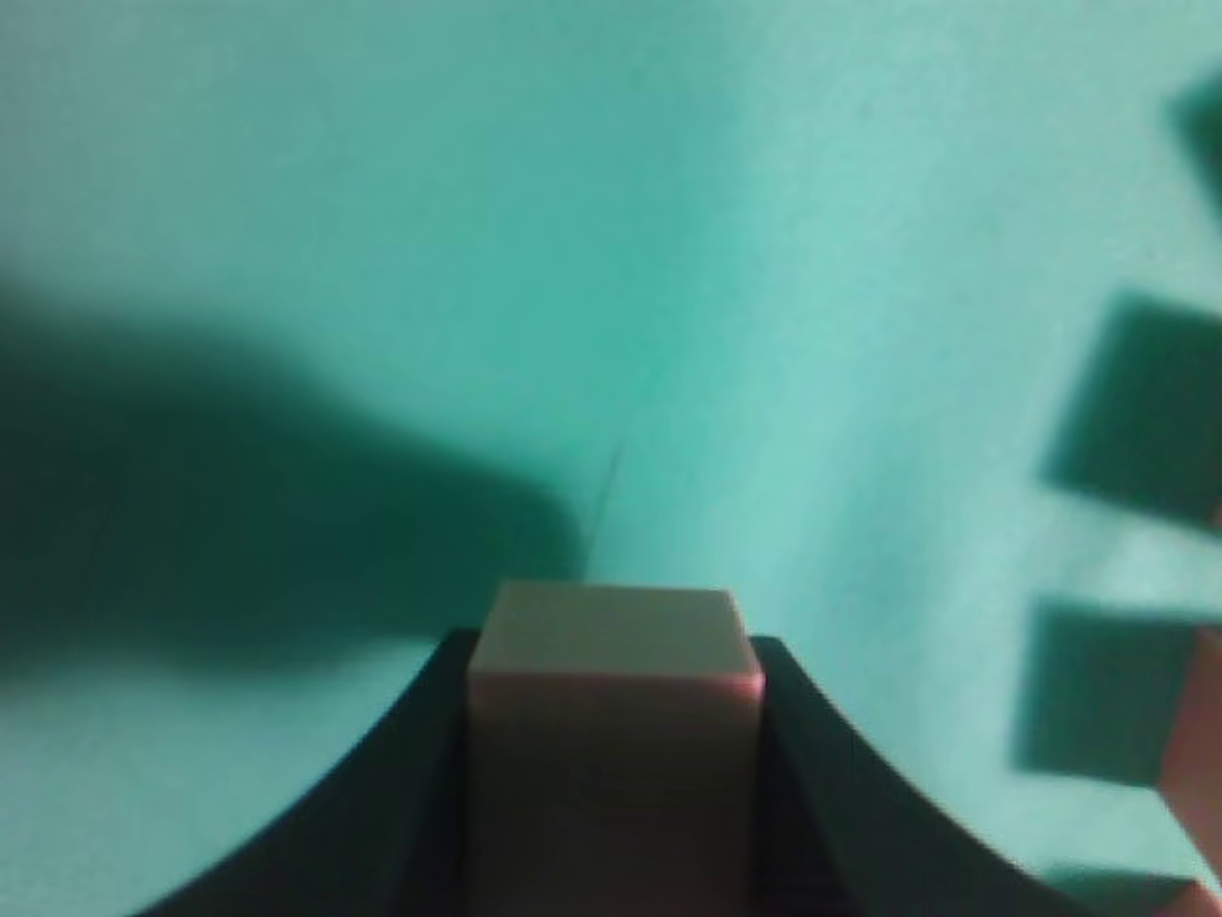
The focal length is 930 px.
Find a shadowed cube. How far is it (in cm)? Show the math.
Pixel: (613, 698)
Edge pixels: (470, 749), (755, 749)
Apparent size = 755 - 470 = 285 px
Actual size: about 2.9 cm
Depth = focal length * actual size / apparent size = 930 * 2.9 / 285 = 9.5 cm
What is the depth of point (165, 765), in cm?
16.3
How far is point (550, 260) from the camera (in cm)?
14.2
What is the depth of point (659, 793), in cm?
9.7
